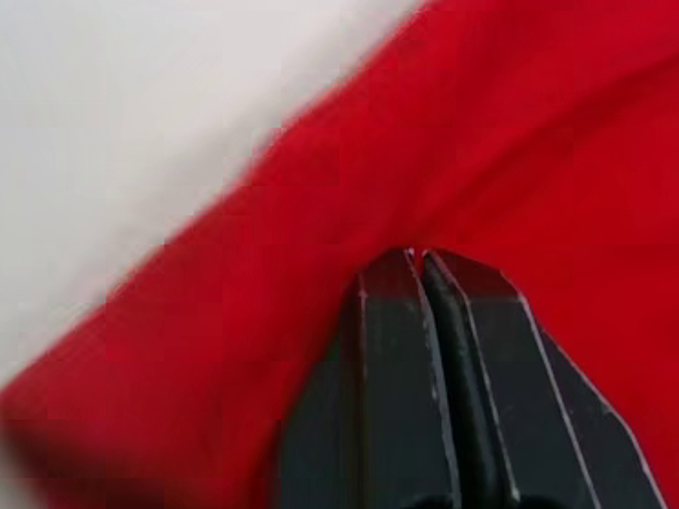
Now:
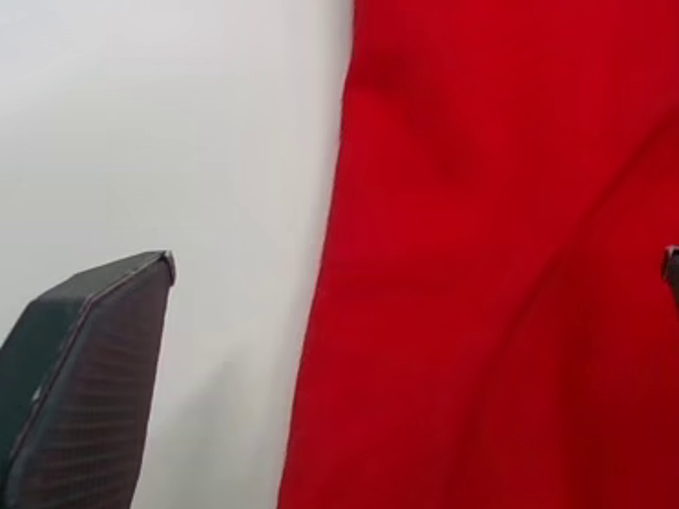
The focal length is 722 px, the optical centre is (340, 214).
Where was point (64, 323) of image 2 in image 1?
on the gripper
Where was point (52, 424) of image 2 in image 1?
on the gripper
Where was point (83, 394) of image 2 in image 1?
on the gripper
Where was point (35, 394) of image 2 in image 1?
on the gripper
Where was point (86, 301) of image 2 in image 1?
on the gripper
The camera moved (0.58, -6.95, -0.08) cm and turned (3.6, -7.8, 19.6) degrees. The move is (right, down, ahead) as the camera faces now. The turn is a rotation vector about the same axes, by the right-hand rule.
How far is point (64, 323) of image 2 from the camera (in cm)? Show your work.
In image 1: it moves with the camera, so can't triangulate
Estimated depth: about 6.9 cm
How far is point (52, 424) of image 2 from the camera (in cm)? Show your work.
In image 1: it moves with the camera, so can't triangulate
Estimated depth: about 6.0 cm
